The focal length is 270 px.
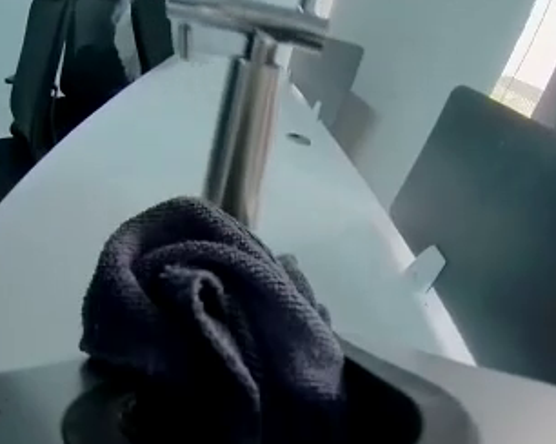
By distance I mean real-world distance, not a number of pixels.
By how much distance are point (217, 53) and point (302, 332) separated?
1716 mm

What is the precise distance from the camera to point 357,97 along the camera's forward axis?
925 mm

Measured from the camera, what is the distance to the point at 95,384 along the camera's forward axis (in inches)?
2.49

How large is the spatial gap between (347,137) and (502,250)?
79.4cm

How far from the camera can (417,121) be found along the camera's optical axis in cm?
63.6

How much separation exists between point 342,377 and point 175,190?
381mm

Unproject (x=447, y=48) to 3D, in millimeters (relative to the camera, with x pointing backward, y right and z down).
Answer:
(-531, 419, -419)

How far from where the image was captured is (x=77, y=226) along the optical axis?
294mm

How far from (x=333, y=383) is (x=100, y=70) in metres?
1.635

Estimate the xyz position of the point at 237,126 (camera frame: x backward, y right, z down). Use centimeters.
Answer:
(-10.0, -1.6, -3.6)

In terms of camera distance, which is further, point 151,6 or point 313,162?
point 151,6

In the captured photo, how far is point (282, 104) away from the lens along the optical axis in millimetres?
903

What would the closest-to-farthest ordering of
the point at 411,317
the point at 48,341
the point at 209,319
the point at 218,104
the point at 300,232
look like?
the point at 209,319
the point at 48,341
the point at 411,317
the point at 300,232
the point at 218,104

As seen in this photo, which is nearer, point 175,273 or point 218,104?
point 175,273

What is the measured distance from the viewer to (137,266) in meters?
0.077

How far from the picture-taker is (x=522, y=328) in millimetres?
216

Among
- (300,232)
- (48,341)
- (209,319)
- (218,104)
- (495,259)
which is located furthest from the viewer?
(218,104)

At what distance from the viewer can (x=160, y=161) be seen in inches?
17.77

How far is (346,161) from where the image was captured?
66.2 centimetres

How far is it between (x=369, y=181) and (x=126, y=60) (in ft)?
3.521

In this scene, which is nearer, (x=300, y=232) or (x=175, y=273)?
(x=175, y=273)

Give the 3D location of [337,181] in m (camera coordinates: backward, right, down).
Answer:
(-0.564, 0.125, -0.086)

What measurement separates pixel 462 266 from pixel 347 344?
29.7 cm
